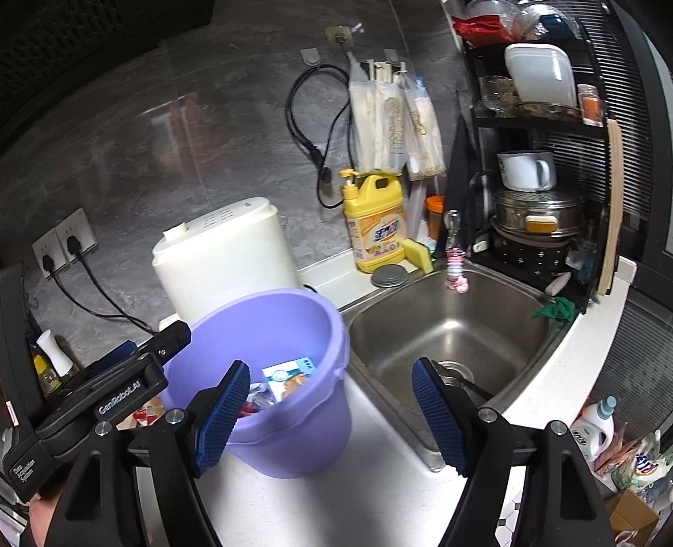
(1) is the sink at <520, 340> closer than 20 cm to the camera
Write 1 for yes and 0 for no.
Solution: 0
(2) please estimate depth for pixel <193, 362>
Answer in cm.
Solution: That's 27.0 cm.
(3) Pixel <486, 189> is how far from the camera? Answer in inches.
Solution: The depth is 22.1 in.
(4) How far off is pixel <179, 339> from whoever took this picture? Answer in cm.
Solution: Somewhere near 15.7 cm.
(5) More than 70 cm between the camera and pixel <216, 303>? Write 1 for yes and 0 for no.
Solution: 0
